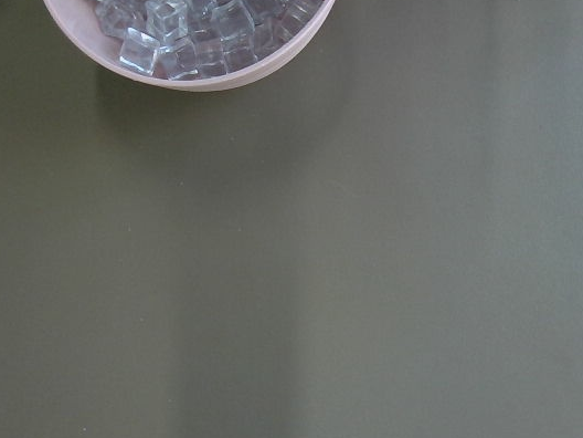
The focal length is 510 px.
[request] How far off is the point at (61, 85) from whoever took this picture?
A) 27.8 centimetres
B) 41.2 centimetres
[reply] B
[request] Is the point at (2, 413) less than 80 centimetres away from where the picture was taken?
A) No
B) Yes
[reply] B
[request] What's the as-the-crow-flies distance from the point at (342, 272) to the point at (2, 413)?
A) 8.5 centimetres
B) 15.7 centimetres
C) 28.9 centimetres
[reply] C
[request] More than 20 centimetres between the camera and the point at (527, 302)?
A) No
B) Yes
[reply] B
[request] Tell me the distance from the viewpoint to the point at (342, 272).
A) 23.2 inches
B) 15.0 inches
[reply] B
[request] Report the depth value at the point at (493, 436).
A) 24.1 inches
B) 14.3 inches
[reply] B
